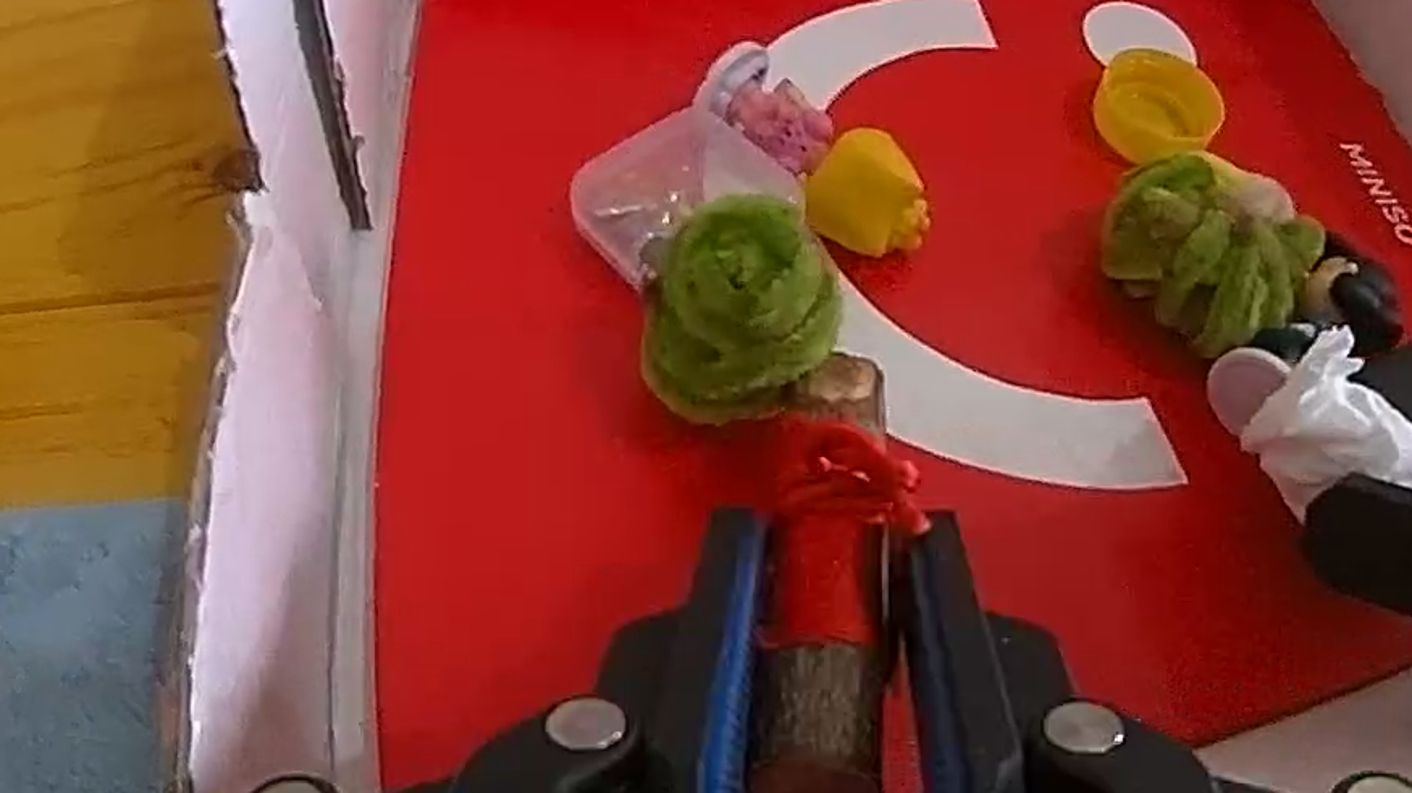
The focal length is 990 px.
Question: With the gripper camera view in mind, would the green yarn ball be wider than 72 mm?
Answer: No

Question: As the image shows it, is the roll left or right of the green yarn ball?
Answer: Right

